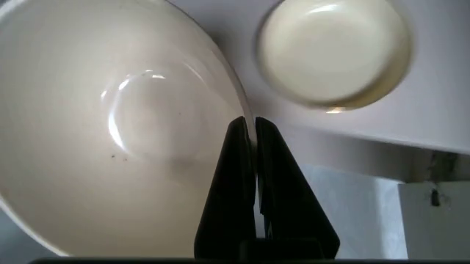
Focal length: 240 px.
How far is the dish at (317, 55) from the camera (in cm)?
26.5
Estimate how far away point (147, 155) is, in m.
0.19
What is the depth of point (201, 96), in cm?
17.1
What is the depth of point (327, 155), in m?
0.27
